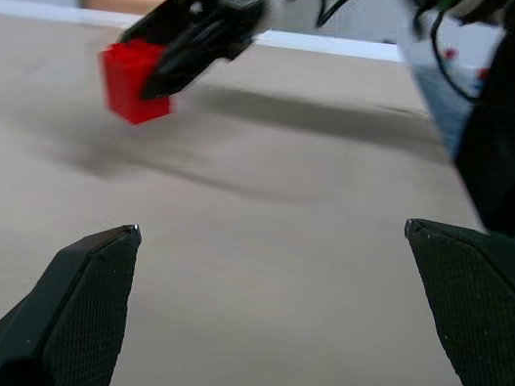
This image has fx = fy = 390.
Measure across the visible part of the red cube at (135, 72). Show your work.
True size ≈ 5.8 cm
Opposite edges: (130, 41), (143, 122)
Size in the image = √((143 − 130)² + (122 − 41)²) = 82 px
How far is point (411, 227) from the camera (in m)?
0.104
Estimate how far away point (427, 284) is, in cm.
9.5
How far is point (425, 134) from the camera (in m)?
0.401
